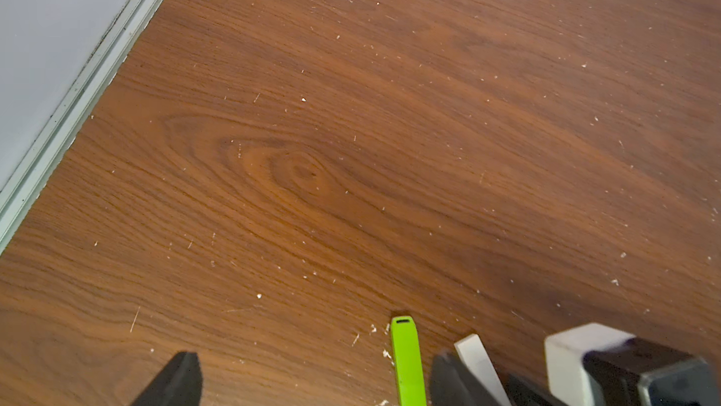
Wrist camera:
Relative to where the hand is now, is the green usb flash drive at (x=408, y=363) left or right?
right

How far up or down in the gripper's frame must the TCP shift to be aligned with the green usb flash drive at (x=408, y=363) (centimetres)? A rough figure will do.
down by 14

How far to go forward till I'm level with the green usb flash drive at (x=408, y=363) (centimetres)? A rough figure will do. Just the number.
9

